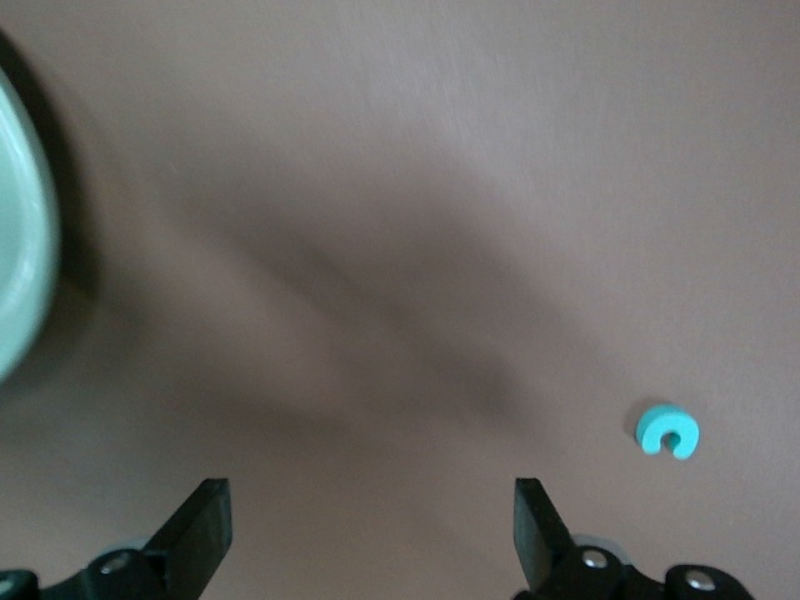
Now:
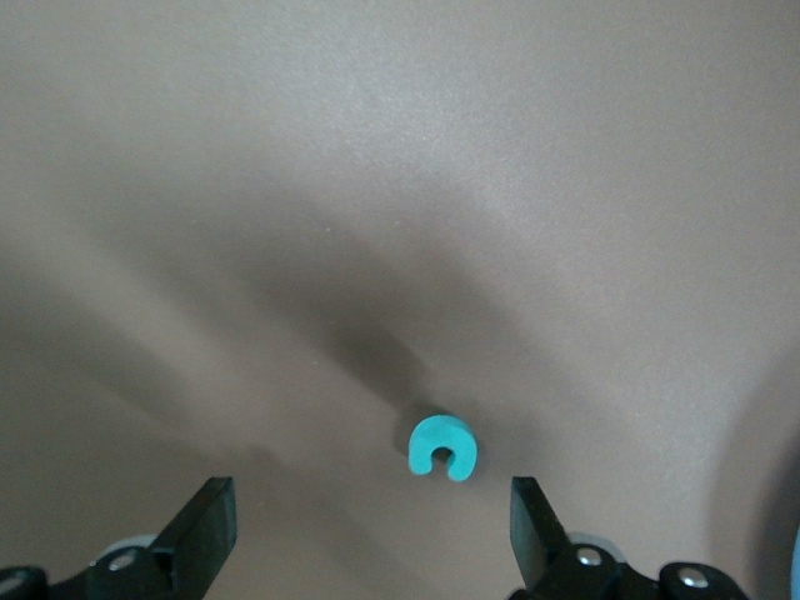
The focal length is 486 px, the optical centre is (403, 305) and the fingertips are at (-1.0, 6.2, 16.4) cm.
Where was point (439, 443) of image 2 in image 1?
[666, 428]
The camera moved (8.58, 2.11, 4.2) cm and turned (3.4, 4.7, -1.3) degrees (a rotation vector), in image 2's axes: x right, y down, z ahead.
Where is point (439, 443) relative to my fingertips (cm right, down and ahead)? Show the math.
In image 1: (666, 428)
Lens distortion: small
Without the rotation = (666, 428) rotated by (-3.4, -4.7, 1.3) degrees = (617, 459)
Parallax in x = 617 − 439 = 178 px
Pixels from centre = 617 − 403 = 214 px
Depth = (focal length × move right − pixels from centre × move ahead) / parallax = (486 × 8.58 − 214 × 4.2) / 178 = (4169.88 − 898.8) / 178 = 3271.08 / 178 = 18.4 cm
Right of the camera = (x − centre x) × depth / focal length = (439 − 403) × 18.4 / 486 = 1.4 cm
Down from the camera = (y − centre y) × depth / focal length = (443 − 305) × 18.4 / 486 = 5.2 cm
From the fingertips = (right, down, depth) − fingertips = (1.4, 5.2, 18.4) − (-1.0, 6.2, 16.4) = (2.4, -1.0, 2.0) cm
If I closed now, would that point be between the fingertips? no
